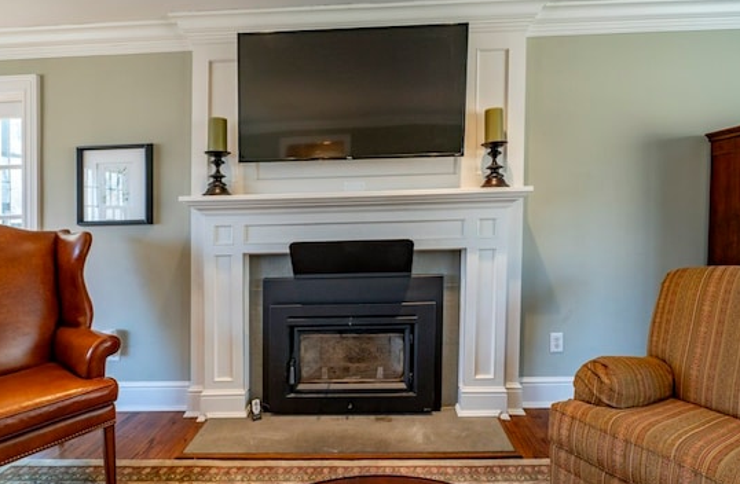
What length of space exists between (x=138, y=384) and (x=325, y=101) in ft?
6.94

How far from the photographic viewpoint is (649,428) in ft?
4.13

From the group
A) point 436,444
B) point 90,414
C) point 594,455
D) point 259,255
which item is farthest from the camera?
point 259,255

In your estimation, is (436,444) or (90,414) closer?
(90,414)

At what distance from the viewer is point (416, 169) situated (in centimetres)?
238

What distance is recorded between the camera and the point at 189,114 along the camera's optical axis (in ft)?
8.18

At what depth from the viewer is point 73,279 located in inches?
77.1

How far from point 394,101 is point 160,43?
4.91 feet

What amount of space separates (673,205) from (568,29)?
1.23 meters

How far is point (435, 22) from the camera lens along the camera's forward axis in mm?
2329

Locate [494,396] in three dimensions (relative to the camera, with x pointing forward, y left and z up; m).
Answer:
(2.34, -0.73, -0.91)

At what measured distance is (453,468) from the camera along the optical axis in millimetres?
1876

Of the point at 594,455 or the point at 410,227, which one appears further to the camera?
the point at 410,227

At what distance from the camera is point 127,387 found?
8.29 feet

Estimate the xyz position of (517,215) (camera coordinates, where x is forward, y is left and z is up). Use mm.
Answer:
(2366, -873, 157)

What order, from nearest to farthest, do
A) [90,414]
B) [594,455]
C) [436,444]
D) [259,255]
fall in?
1. [594,455]
2. [90,414]
3. [436,444]
4. [259,255]

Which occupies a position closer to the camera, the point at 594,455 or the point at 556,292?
the point at 594,455

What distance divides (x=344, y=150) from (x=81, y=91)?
5.71ft

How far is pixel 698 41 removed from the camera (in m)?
2.39

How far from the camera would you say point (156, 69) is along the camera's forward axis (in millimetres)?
2502

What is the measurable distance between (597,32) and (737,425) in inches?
85.3

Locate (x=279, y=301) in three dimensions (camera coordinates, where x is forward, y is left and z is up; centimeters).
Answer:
(238, 54, -36)

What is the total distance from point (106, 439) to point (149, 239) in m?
1.23
